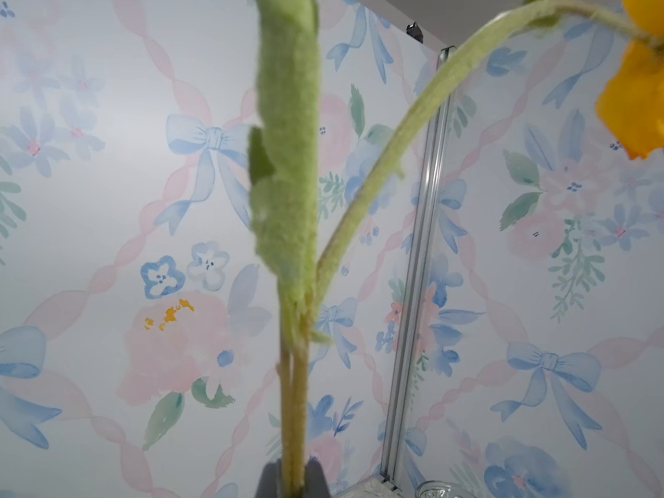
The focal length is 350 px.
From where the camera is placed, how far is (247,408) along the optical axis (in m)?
0.595

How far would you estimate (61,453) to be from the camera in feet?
1.302

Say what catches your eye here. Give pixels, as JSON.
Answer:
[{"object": "stem", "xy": [285, 177]}]

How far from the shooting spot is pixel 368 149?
2.432ft

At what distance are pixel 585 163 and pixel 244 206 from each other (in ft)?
1.916

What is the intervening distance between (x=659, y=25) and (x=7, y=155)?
51.9cm

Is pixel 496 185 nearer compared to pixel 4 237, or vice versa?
pixel 4 237

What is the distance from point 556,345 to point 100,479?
0.781 meters

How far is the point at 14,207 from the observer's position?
357 mm

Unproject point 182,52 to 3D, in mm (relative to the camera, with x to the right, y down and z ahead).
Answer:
(-208, -249, 477)

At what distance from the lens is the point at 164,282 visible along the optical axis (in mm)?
480

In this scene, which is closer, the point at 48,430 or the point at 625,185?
the point at 48,430

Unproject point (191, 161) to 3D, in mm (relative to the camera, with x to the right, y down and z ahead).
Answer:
(-207, -118, 497)

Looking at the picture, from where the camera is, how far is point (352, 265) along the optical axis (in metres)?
0.747

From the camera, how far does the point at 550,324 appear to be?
0.686 m

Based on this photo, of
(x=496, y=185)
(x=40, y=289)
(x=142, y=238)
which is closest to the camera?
(x=40, y=289)

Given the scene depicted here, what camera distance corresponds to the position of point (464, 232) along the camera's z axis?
81.4cm

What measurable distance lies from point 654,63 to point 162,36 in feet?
1.635
